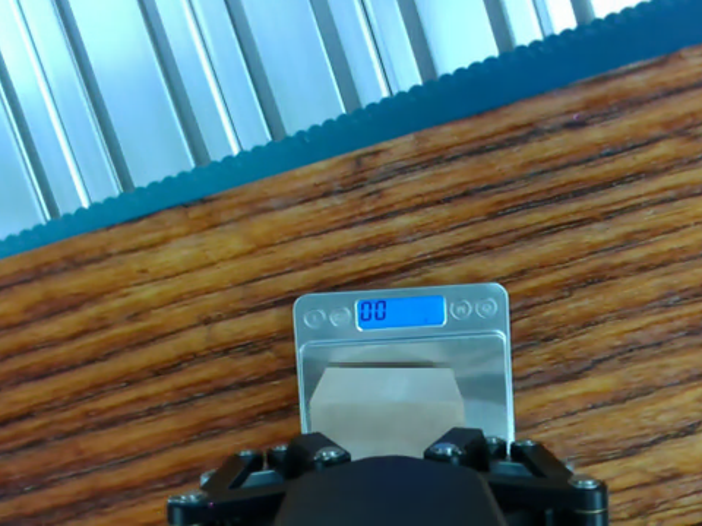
Where in the image can you see the blue display?
Answer:
(401, 310)
Depth estimate for the block seen at (385, 398), please. Measure in inches.
Answer:
9.4 in
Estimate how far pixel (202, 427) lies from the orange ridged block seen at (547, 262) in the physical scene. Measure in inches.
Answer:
not in frame
Give the depth of pixel (440, 344) relative to the camera. Measure in inches.
Answer:
12.6 in
